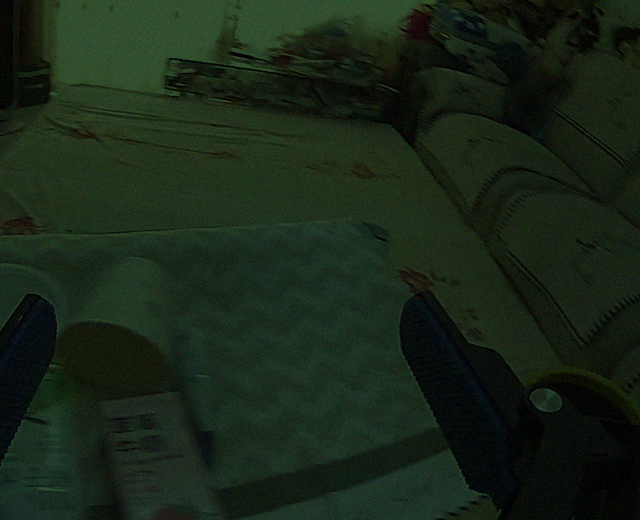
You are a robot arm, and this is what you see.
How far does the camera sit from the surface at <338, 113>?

The depth is 8.2ft.

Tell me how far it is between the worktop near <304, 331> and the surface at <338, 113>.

I get 7.4ft.

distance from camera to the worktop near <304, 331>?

I'd say 1.3ft.

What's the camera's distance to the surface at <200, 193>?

The depth is 5.1ft.

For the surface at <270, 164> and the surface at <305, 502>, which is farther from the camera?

The surface at <270, 164>.

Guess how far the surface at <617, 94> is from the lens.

Roughly 5.7ft.

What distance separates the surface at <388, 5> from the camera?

About 8.4ft.

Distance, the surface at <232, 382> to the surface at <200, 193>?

My estimate is 4.2ft.

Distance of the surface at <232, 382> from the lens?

The surface at <232, 382> sits about 1.1ft away.

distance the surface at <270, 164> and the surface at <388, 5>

Roughly 4.8ft.

